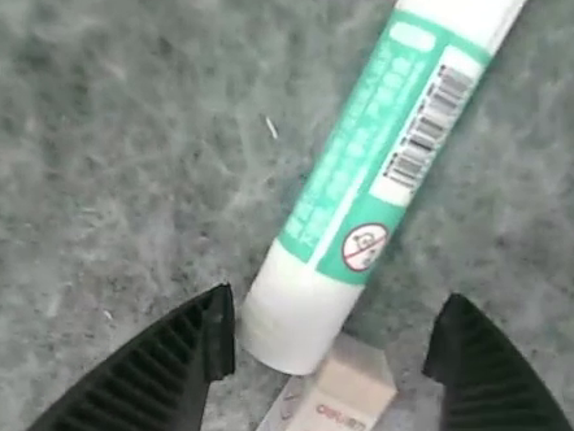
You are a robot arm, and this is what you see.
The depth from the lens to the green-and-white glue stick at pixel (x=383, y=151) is 11 cm.
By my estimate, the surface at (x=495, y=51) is 11 cm from the camera.
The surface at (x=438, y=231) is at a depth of 13 cm.
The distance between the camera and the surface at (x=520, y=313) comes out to 13 cm.
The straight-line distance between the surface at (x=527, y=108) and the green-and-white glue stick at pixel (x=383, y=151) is 4 cm.
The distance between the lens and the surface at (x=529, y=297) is 13 cm.
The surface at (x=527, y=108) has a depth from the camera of 12 cm.
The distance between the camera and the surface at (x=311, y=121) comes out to 12 cm.
